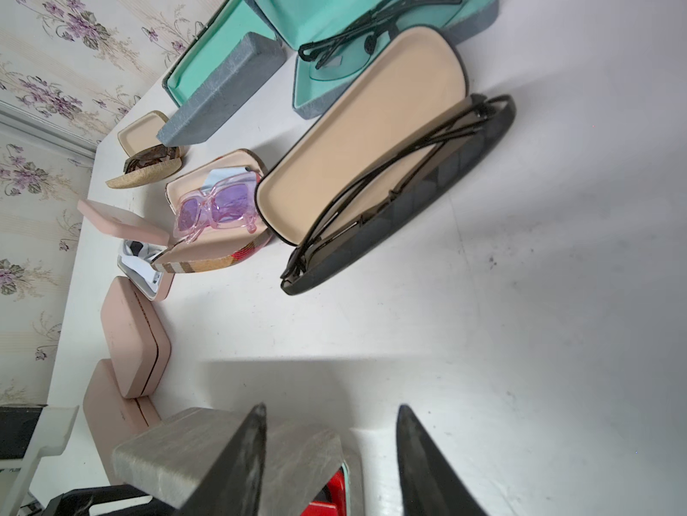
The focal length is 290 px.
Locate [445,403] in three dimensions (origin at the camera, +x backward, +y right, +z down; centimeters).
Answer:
(-16.7, 5.6, 7.6)

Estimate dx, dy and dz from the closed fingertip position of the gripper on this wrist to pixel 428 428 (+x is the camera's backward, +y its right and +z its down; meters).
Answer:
(-0.074, 0.054, 0.040)

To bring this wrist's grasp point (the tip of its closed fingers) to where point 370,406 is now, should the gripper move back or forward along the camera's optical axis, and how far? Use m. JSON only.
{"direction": "forward", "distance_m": 0.093}

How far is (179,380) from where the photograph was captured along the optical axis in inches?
11.81

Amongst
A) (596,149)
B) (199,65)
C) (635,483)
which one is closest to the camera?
(635,483)

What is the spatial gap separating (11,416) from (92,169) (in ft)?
2.49

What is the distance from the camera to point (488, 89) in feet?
0.62

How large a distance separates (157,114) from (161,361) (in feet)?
0.97

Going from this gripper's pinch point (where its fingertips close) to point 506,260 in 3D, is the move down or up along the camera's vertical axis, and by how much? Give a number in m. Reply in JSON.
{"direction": "up", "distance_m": 0.049}

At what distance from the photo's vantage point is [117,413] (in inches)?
12.07

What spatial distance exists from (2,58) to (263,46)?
635 mm

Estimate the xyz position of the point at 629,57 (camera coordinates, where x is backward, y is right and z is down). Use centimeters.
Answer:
(-15.6, 14.2, -9.4)

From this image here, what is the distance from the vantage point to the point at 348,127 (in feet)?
0.65

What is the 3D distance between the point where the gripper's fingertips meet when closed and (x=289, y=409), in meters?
0.14

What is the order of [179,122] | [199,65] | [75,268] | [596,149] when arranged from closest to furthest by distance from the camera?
[596,149]
[179,122]
[199,65]
[75,268]

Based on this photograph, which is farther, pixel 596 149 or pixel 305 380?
pixel 305 380

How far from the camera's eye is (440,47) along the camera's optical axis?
0.17m

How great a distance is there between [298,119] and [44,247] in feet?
2.41

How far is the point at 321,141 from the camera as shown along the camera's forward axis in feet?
0.66

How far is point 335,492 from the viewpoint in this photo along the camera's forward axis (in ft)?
0.56

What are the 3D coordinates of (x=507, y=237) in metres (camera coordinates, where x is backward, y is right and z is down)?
(-0.167, 0.090, -0.011)

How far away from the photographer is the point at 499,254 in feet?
0.55

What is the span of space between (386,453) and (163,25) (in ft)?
2.18

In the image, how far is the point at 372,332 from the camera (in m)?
0.20

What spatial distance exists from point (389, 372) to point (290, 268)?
3.46 inches

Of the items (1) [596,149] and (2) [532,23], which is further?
(2) [532,23]

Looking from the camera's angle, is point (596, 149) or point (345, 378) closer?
point (596, 149)
